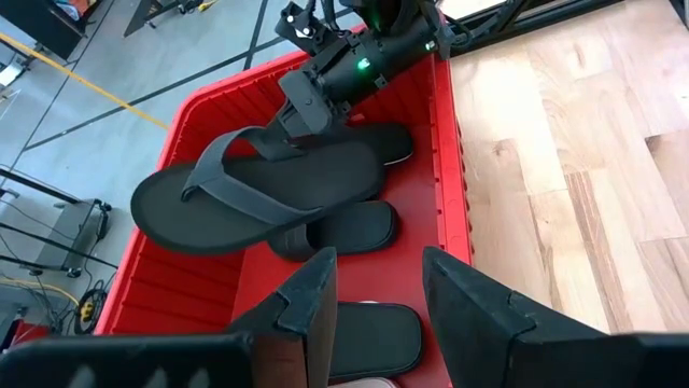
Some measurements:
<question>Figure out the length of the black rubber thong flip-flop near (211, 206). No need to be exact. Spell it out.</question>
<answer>Two hundred sixty-nine millimetres.</answer>
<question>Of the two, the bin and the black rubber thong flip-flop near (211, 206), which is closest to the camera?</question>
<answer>The black rubber thong flip-flop.</answer>
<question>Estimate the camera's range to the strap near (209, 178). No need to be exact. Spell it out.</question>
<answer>Three hundred sixty-three millimetres.</answer>
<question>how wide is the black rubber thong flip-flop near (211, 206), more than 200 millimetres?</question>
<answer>No.</answer>
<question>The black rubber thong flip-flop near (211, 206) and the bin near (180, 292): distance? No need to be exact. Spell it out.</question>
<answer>Two hundred five millimetres.</answer>
